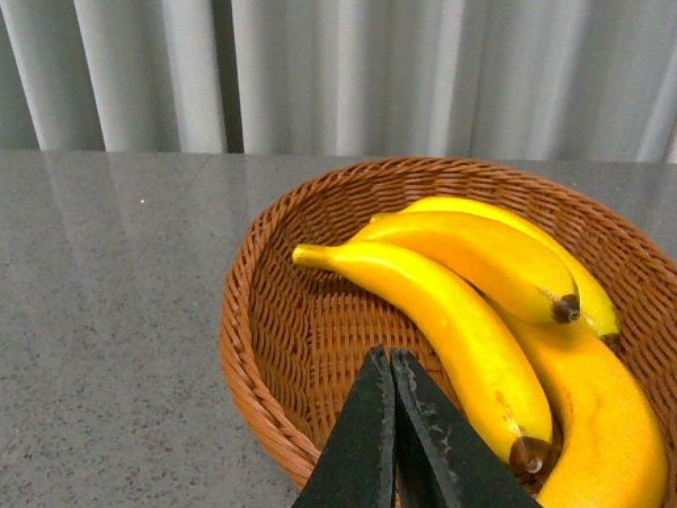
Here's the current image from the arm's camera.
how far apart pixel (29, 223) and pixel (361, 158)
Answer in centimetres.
36
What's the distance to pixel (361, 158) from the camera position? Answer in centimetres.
64
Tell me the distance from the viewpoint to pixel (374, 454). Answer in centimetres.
7
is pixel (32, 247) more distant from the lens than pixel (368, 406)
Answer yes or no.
Yes.
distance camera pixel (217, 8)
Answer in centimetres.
57
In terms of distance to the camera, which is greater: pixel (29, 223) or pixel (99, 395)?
pixel (29, 223)
